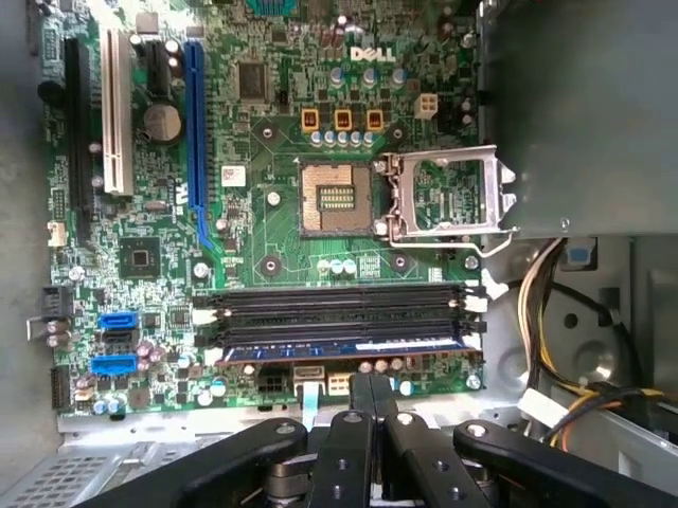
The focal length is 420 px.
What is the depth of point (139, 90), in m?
0.23
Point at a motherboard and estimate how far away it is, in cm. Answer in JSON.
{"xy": [266, 202], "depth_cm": 23.7}
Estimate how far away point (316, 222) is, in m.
0.24
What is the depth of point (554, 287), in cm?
26.0
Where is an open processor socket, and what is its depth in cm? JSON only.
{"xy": [337, 198], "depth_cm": 24.0}
